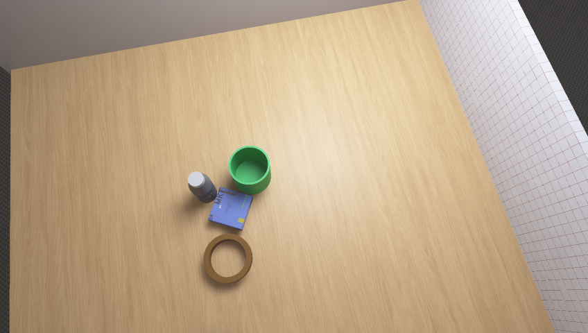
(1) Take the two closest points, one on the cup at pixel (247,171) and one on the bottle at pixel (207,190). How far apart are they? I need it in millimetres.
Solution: 42mm
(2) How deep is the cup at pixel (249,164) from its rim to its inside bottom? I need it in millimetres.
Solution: 76mm
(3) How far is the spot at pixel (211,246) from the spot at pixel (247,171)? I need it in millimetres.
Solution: 183mm
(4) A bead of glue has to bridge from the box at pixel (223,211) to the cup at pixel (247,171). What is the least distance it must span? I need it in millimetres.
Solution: 7mm
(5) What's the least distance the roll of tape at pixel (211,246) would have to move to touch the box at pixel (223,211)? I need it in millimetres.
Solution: 14mm
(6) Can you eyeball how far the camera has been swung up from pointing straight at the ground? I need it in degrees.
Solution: 19°
